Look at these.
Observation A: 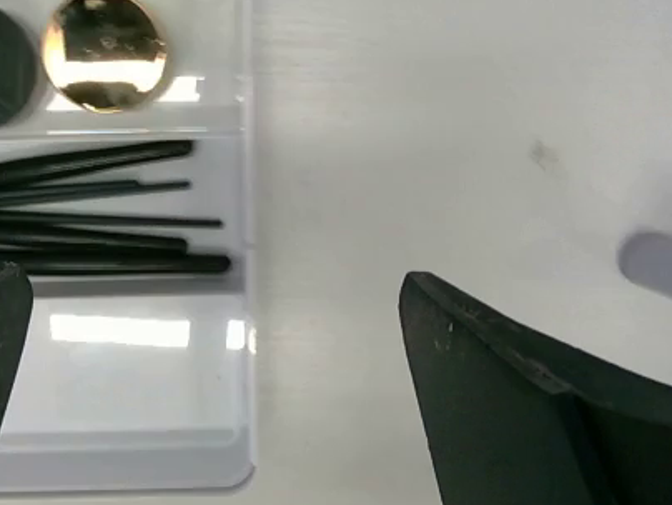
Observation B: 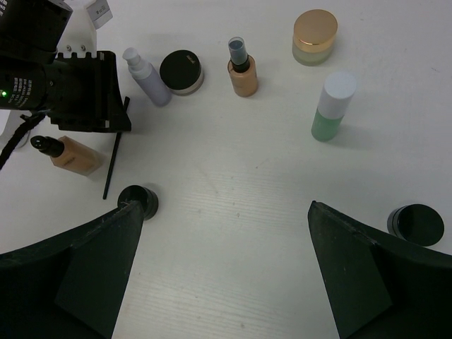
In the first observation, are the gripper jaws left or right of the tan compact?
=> right
